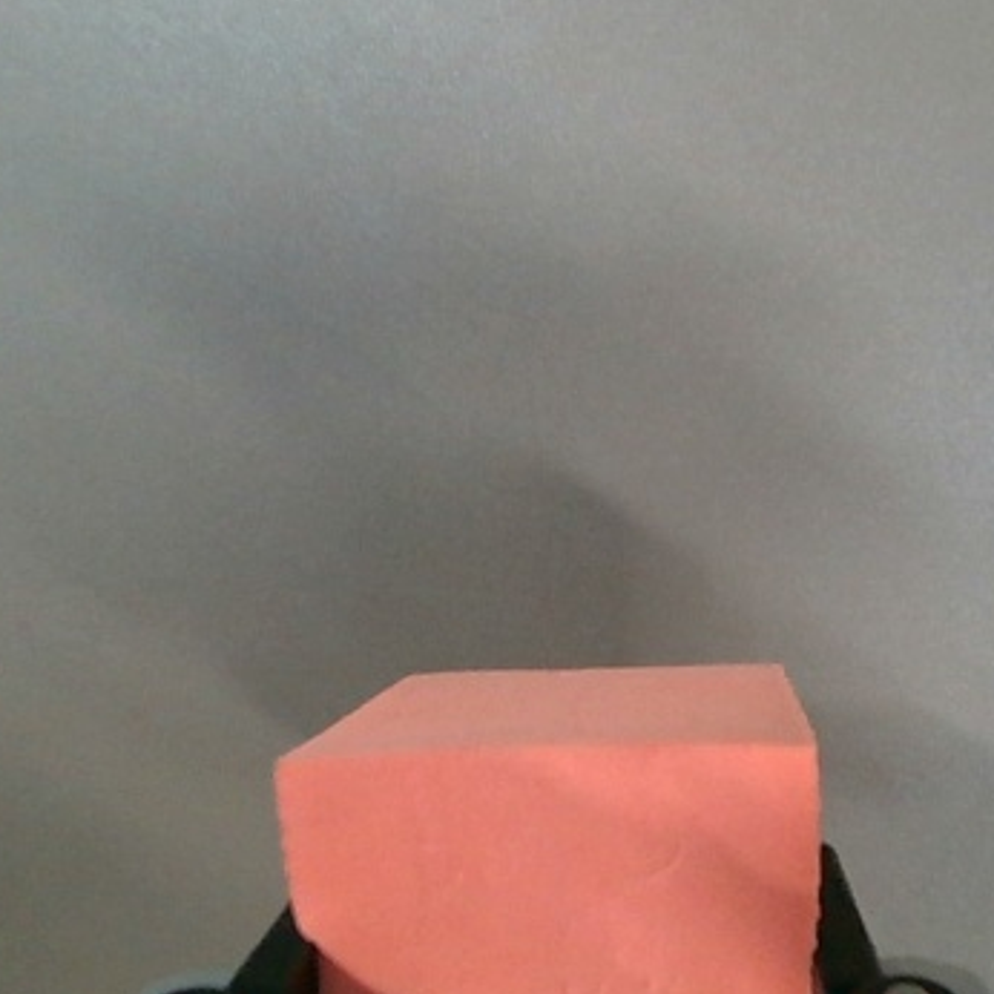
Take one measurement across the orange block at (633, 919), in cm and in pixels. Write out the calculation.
Actual size ~ 6.0 cm
Endpoints: (300, 919), (814, 919)
Size in pixels = 814 - 300 = 514 px
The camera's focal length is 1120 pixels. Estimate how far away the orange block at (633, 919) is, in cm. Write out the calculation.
Depth = focal length * actual size / size in pixels = 1120 * 6.0 / 514 = 13.1 cm
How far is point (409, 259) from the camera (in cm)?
24.4
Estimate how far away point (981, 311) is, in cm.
22.4
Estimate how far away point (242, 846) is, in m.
0.26
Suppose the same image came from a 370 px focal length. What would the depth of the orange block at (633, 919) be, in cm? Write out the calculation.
Depth = focal length * actual size / size in pixels = 370 * 6.0 / 514 = 4.3 cm
